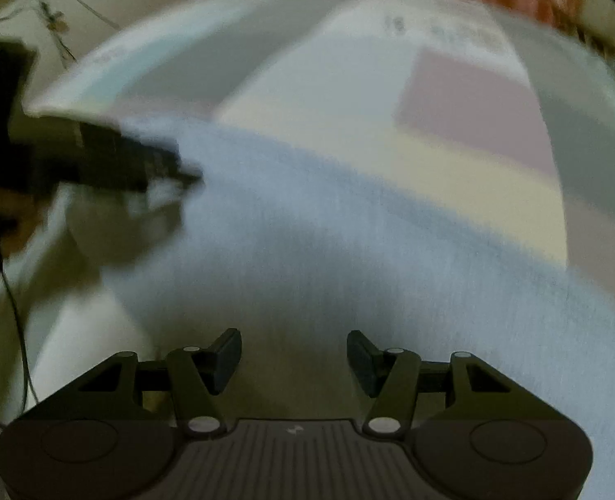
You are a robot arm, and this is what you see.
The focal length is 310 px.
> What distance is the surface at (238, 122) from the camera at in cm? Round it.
27
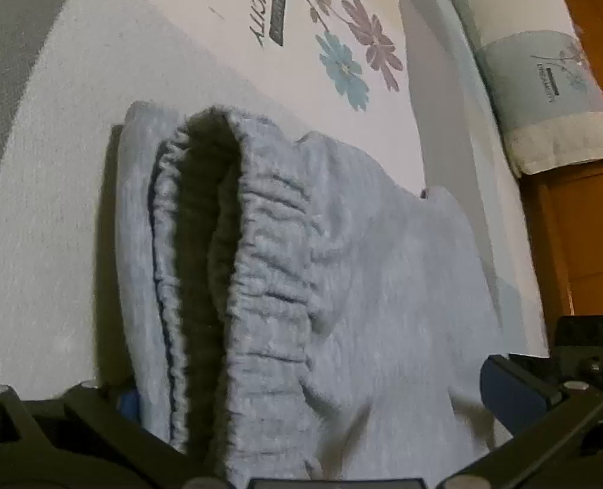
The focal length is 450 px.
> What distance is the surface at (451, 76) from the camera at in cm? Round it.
64
